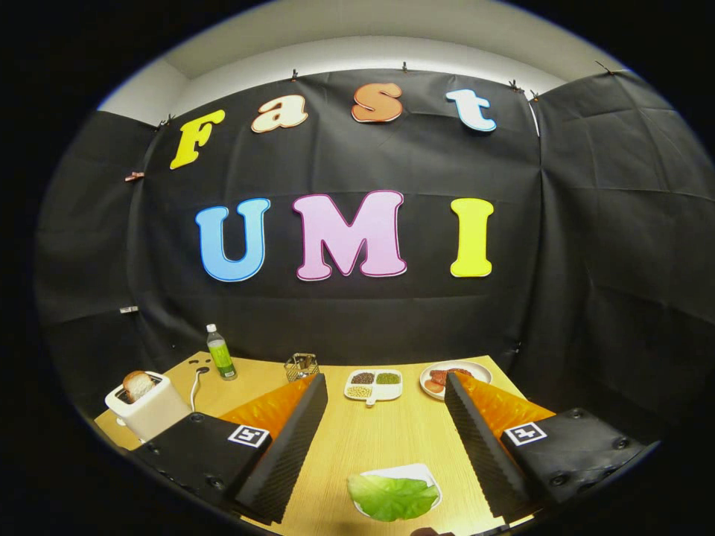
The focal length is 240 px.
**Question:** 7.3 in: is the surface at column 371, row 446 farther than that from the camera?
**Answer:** yes

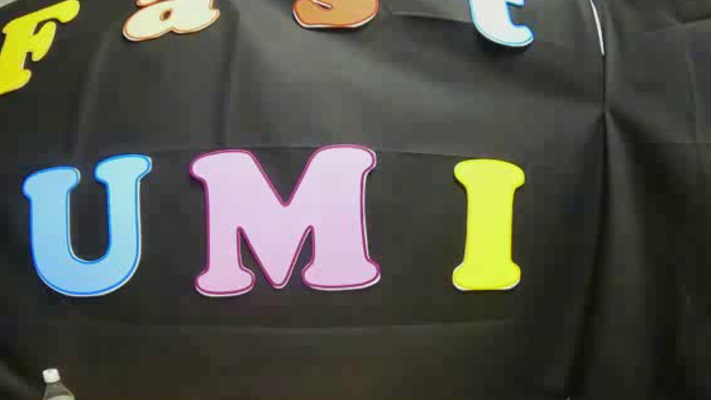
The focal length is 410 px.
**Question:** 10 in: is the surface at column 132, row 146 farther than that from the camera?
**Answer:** yes

